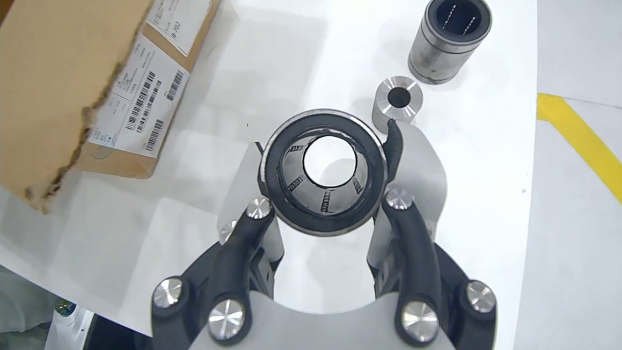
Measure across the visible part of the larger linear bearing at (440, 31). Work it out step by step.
True size ≈ 4.9 cm
Endpoints: (422, 18), (471, 55)
Size in pixels = √((471 - 422)² + (55 - 18)²) = 61 px
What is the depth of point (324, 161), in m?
0.250
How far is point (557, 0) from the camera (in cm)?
94.1
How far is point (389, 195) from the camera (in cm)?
8.8
